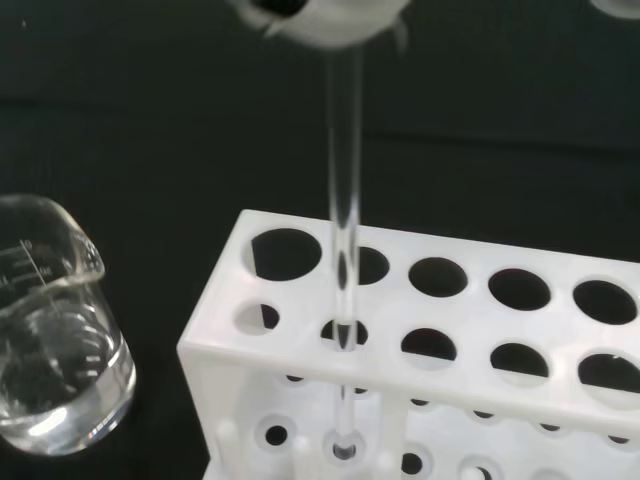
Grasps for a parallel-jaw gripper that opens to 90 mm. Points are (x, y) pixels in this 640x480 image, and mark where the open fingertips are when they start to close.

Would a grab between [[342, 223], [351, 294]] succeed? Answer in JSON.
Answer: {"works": false, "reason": "slips"}

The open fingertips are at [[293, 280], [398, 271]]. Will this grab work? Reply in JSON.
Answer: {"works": true}

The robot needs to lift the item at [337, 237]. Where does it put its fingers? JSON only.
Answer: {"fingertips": [[301, 268], [388, 265]]}

